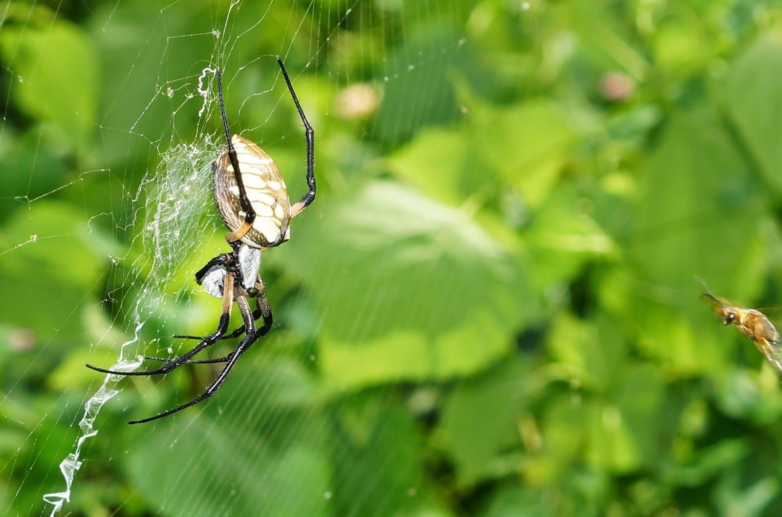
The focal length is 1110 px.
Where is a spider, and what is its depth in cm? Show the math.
Pixel: (246, 238)
Edge pixels: (193, 403), (281, 60)
Size in pixels = sqrt((281 - 193)^2 + (403 - 60)^2) = 354 px
Physical size: about 5.8 cm
Distance = focal length * physical size / size in pixels = 1110 * 5.8 / 354 = 18.2 cm
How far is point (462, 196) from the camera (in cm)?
25.6
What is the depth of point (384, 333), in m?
0.240
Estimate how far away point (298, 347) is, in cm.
24.7
